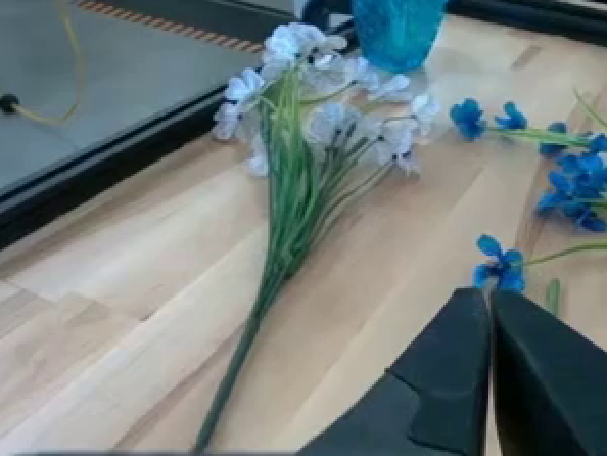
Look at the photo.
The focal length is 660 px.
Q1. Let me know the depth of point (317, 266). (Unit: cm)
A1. I'd estimate 34.8 centimeters.

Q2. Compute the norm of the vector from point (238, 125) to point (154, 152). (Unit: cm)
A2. Approximately 5.9 centimeters.

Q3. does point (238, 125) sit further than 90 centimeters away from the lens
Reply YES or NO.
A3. NO

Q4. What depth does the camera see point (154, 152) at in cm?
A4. It's 43.9 centimeters away.

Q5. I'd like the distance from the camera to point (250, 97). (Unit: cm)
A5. Point (250, 97) sits about 45.4 centimeters away.

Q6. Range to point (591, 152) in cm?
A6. I'd estimate 39.6 centimeters.

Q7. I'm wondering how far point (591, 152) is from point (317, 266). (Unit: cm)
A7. I get 19.3 centimeters.

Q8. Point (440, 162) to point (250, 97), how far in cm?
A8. Estimated: 13.5 centimeters.

